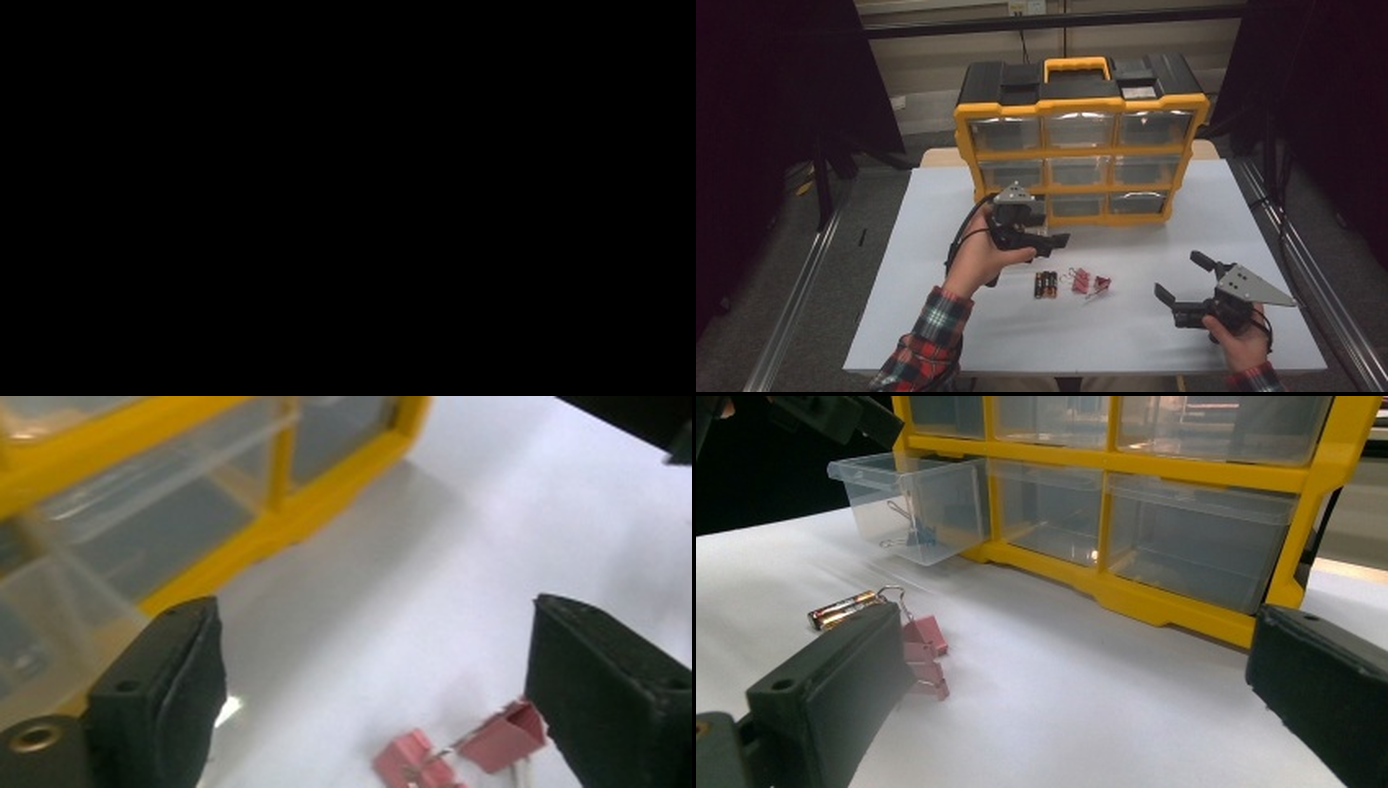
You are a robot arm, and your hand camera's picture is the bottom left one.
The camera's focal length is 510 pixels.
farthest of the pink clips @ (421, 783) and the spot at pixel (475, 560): spot at pixel (475, 560)
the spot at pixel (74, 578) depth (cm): 15
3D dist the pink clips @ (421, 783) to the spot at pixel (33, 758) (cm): 18
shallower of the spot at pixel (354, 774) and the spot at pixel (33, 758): spot at pixel (33, 758)
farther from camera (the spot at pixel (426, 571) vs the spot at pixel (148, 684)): spot at pixel (426, 571)
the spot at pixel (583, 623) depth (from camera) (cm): 9
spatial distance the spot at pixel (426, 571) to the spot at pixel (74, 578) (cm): 20
